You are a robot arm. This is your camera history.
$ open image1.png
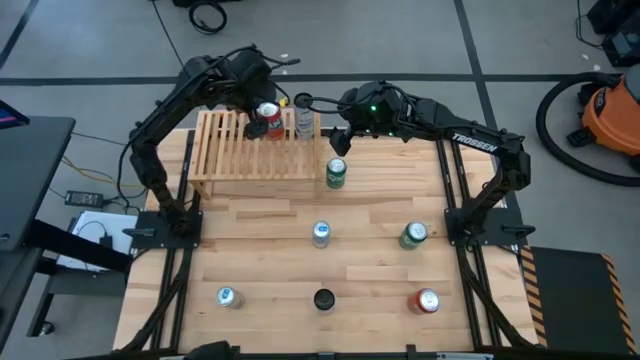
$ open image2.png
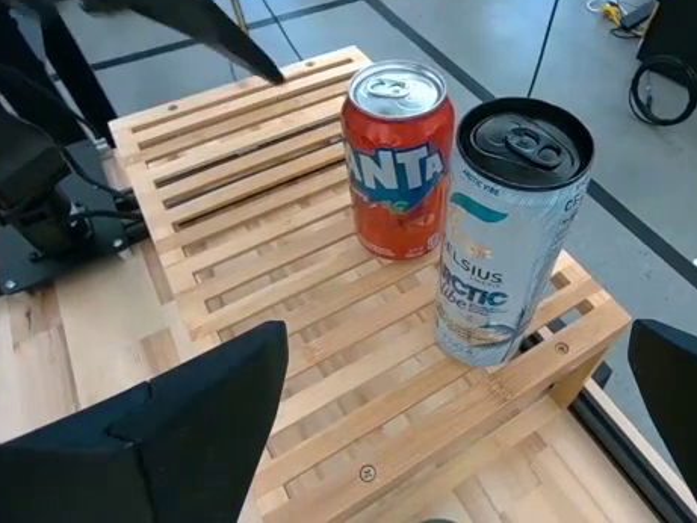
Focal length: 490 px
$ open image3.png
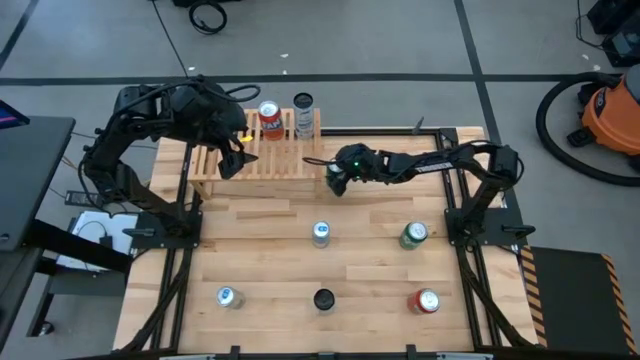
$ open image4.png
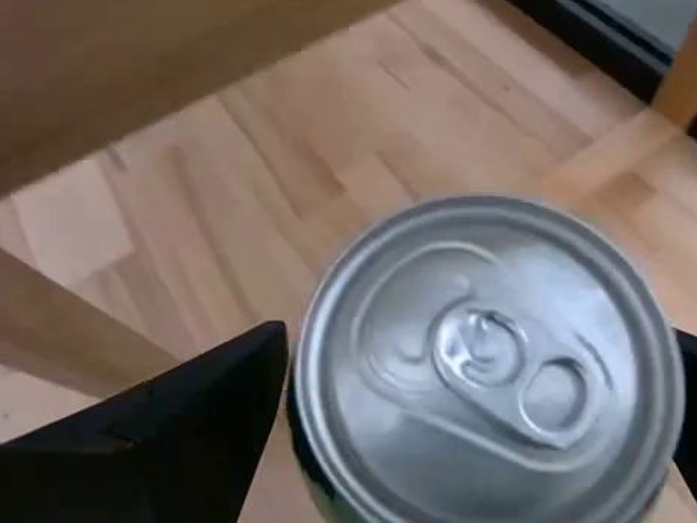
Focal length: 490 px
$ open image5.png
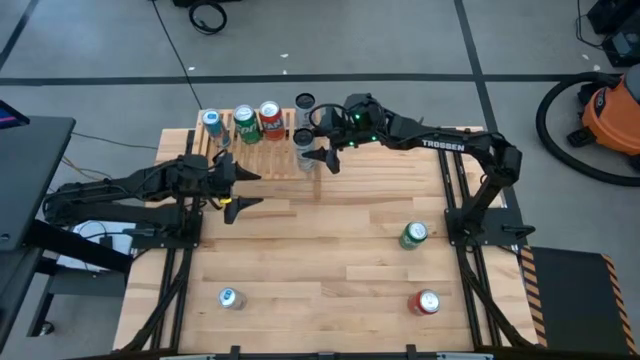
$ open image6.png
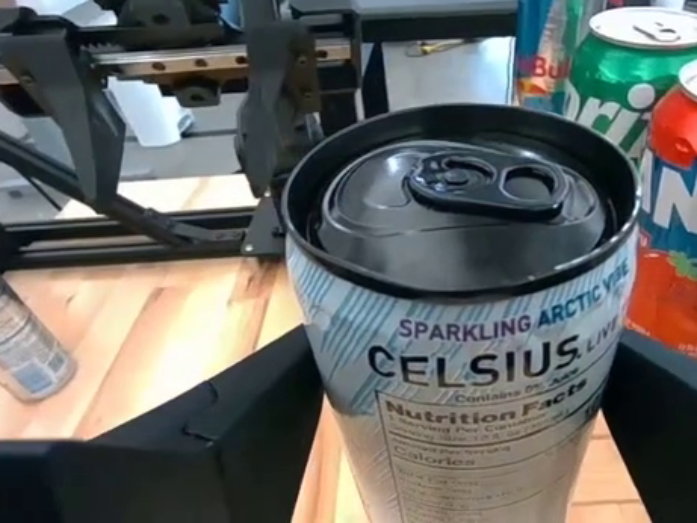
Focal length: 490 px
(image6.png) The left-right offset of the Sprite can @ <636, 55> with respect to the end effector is 8.5 centimeters to the right.
